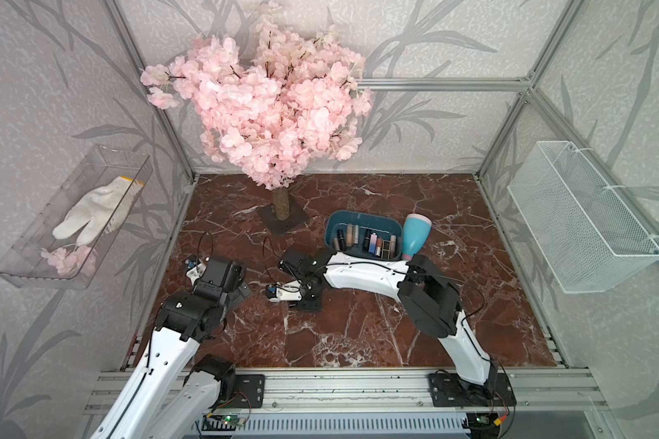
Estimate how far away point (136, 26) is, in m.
0.845
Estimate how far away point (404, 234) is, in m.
0.988
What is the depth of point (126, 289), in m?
0.882
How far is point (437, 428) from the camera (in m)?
0.706
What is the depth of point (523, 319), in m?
0.869
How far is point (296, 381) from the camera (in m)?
0.775
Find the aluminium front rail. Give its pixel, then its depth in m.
(290, 392), 0.762 m
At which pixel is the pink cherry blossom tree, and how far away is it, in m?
(299, 99), 0.675 m
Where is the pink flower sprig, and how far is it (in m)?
(75, 261), 0.609 m
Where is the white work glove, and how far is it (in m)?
(100, 210), 0.686 m
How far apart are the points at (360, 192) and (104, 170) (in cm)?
80.7
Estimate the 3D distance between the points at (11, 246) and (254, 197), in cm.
67.8
